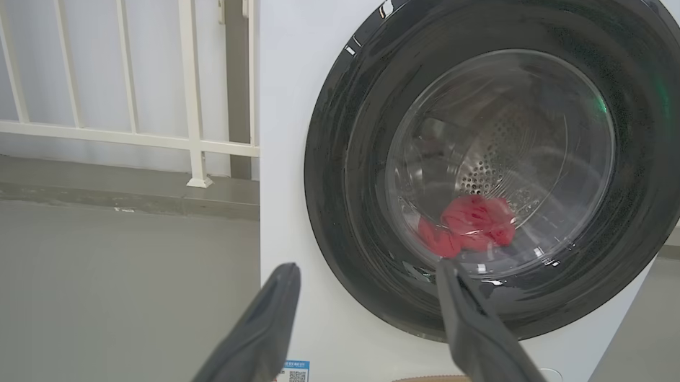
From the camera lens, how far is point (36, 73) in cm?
113.2

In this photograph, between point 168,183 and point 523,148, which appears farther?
point 168,183

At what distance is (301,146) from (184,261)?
0.694 meters

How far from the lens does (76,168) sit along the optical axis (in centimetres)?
129.1

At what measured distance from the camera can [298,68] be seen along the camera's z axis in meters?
0.374

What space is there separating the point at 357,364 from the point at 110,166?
1.196m

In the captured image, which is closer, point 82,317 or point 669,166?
point 669,166

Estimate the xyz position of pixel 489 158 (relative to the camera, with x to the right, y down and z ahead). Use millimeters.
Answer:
(210, -46, 485)

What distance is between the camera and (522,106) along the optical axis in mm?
425

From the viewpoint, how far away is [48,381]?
60.6 centimetres

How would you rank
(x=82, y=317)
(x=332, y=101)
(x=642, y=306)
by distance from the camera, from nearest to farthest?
(x=332, y=101) < (x=82, y=317) < (x=642, y=306)

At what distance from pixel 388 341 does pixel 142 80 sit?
3.530 ft

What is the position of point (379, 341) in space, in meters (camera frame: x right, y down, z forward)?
(0.058, 0.224, 0.512)

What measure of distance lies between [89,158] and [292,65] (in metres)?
1.237

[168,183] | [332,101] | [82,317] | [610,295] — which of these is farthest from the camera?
[168,183]

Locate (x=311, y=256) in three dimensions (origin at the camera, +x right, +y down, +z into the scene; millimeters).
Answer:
(-35, 84, 456)

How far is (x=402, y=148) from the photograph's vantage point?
1.441 ft

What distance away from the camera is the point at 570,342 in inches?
20.47

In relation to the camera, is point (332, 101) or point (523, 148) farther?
point (523, 148)

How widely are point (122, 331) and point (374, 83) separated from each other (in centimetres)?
70.4

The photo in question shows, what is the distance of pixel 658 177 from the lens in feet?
1.234

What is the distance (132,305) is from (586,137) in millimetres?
907

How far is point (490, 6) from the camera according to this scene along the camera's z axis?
331 millimetres
